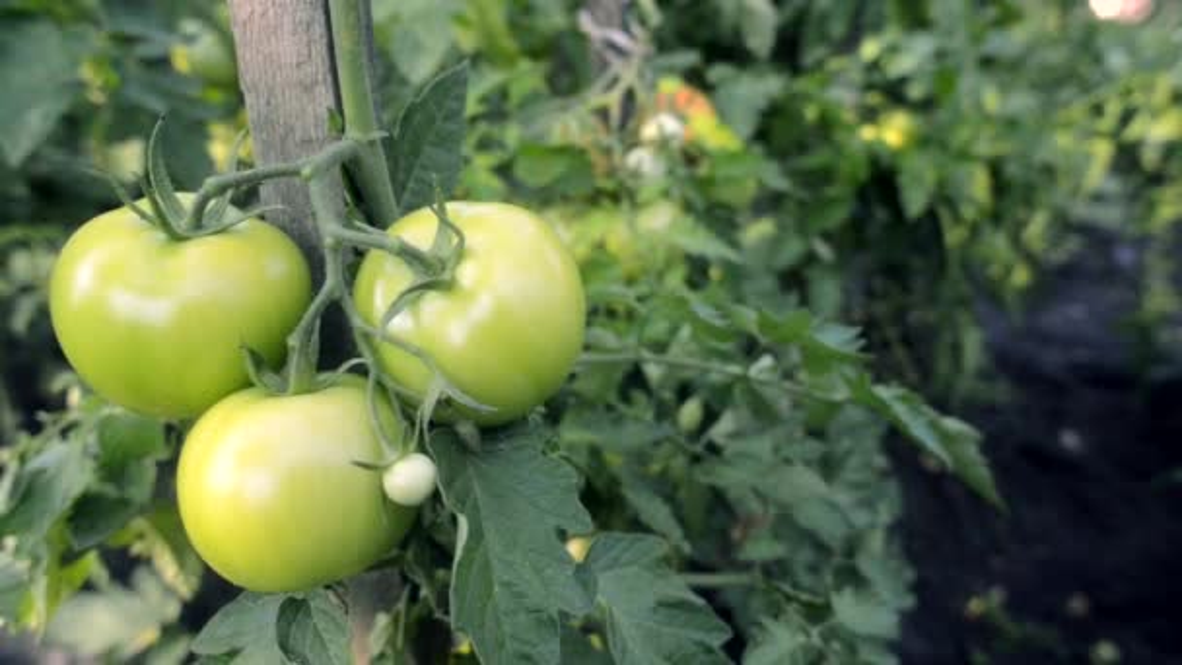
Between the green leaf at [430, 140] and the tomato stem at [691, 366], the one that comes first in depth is the green leaf.
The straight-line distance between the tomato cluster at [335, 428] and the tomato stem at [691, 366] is 0.21 m.
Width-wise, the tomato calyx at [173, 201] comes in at 0.05 m.
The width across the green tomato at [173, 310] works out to 0.07 m.
